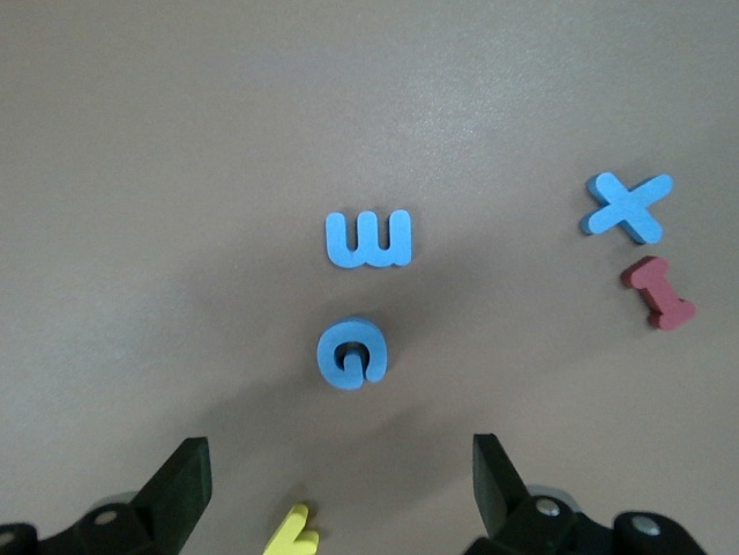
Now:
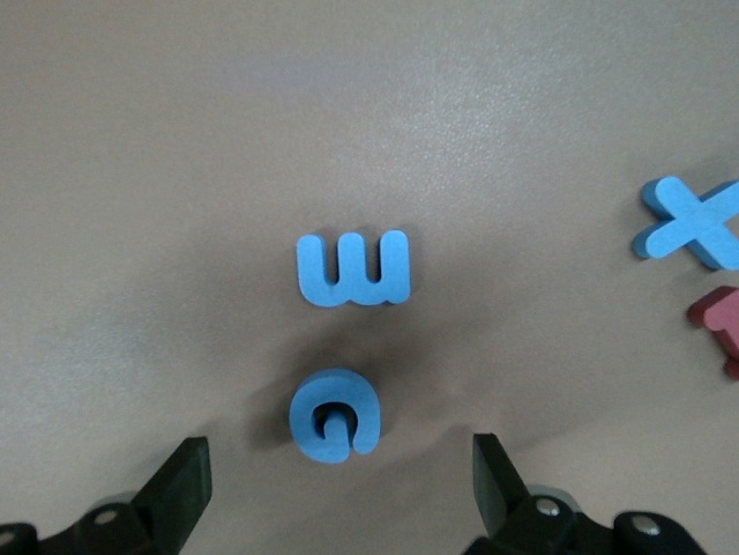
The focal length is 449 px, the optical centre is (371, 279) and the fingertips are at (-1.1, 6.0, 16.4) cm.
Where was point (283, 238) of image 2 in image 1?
[314, 216]
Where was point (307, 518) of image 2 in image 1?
[328, 434]
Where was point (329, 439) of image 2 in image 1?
[347, 371]
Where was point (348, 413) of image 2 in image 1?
[362, 350]
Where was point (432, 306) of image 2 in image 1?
[428, 269]
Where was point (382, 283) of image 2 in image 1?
[390, 250]
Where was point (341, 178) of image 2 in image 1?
[359, 169]
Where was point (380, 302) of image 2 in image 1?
[388, 264]
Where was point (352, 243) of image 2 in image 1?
[368, 219]
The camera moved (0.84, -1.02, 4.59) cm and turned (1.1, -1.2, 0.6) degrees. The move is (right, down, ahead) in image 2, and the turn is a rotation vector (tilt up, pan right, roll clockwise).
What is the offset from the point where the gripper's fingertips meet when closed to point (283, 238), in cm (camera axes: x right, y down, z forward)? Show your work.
Match in image 1: (314, 216)
Lens distortion: small
Without the rotation = (314, 216) rotated by (-1.1, 1.2, -0.6) degrees = (323, 225)
Disparity in x = 323 - 283 = 40 px
Pixels from centre = 323 - 371 = -48 px
Depth = (focal length * move right - pixels from centre * move ahead) / disparity = (449 * 0.84 - (-48) * 4.59) / 40 = (377.16 - (-220.32)) / 40 = 597.48 / 40 = 14.9 cm
Right of the camera = (x - centre x) * depth / focal length = (283 - 371) * 14.9 / 449 = -2.9 cm
Down from the camera = (y - centre y) * depth / focal length = (238 - 279) * 14.9 / 449 = -1.4 cm
From the fingertips = (right, down, depth) - fingertips = (-2.9, -1.4, 14.9) - (-1.1, 6.0, 16.4) = (-1.8, -7.4, -1.5) cm
Between the fingers? no
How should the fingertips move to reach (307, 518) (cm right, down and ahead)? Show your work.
Match in image 1: (328, 434)
Lens distortion: small
Without the rotation = (328, 434) rotated by (-1.1, 1.2, -0.6) degrees = (339, 444)
Disparity in y = 444 - 518 = -74 px
Pixels from centre = 444 - 279 = 165 px
Depth = (focal length * move down - pixels from centre * move ahead) / disparity = (449 * (-1.02) - 165 * 4.59) / (-74) = (-457.98 - 757.35) / (-74) = -1215.33 / (-74) = 16.4 cm
Right of the camera = (x - centre x) * depth / focal length = (307 - 371) * 16.4 / 449 = -2.3 cm
Down from the camera = (y - centre y) * depth / focal length = (518 - 279) * 16.4 / 449 = 8.7 cm
From the fingertips = (right, down, depth) - fingertips = (-2.3, 8.7, 16.4) - (-1.1, 6.0, 16.4) = (-1.2, 2.7, 0.0) cm
Between the fingers? no
